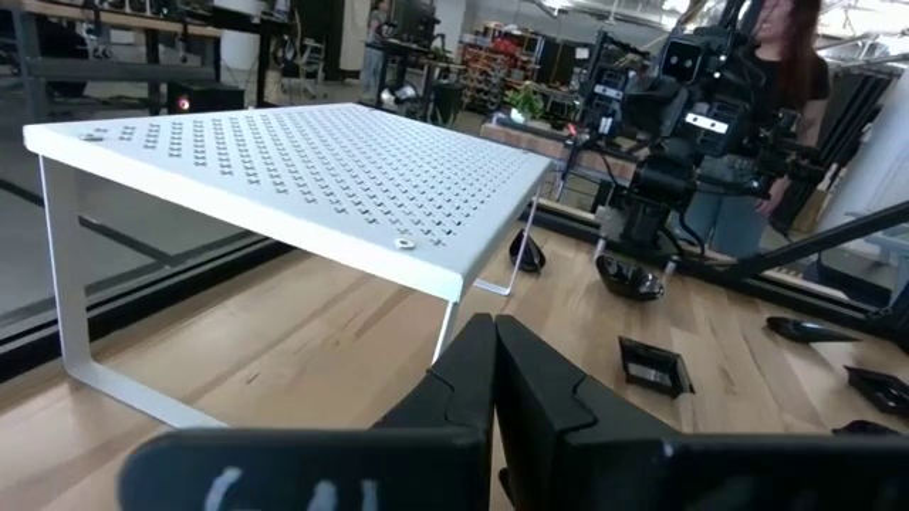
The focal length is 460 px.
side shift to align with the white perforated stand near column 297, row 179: Left: 9.4 centimetres
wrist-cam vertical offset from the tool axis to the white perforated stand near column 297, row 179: Up: 1.3 centimetres
